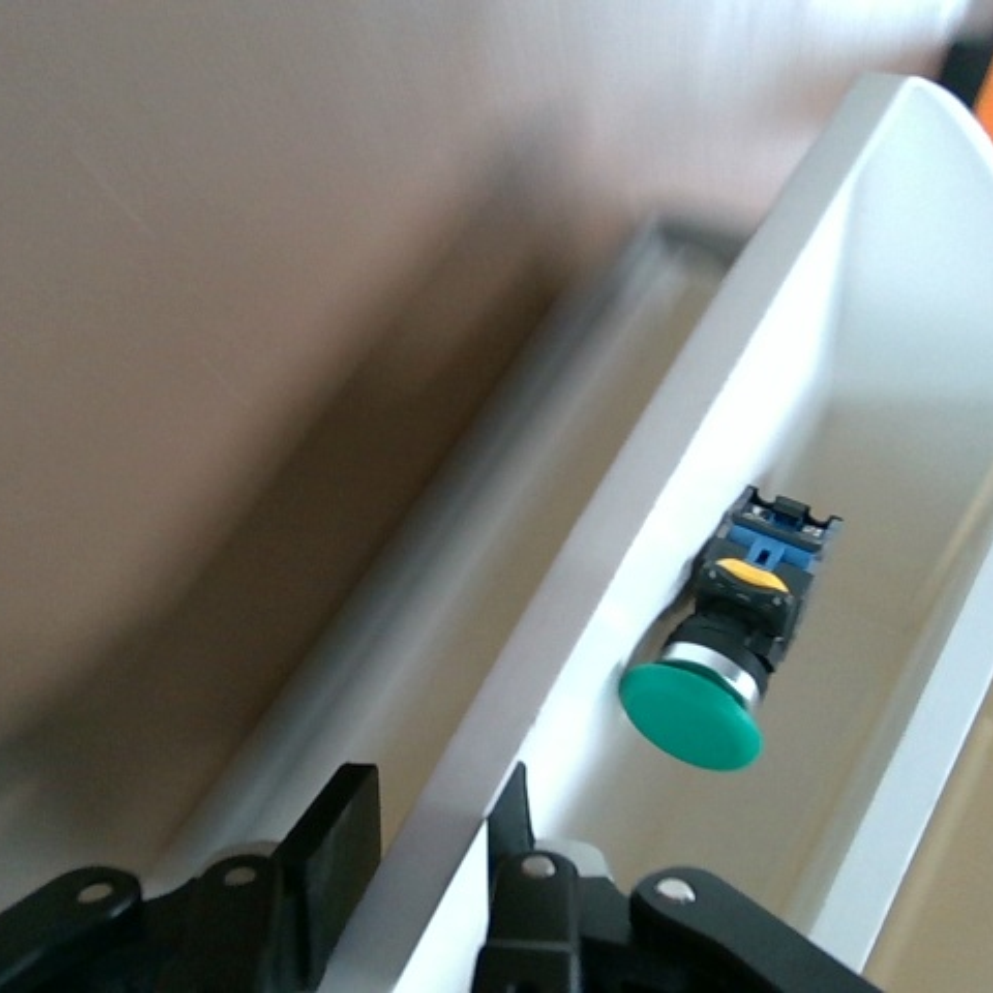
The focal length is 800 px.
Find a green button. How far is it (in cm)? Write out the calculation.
Position in the image: (679, 704)
Edge pixels: (629, 670), (750, 761)
Size in pixels = √((750 − 629)² + (761 − 670)²) = 151 px
Real size ≈ 3.6 cm
Depth = focal length × real size / size in pixels = 800 × 3.6 / 151 = 19.1 cm
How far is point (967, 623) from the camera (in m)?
0.211
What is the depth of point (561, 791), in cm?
21.7
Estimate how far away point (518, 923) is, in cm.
10.1
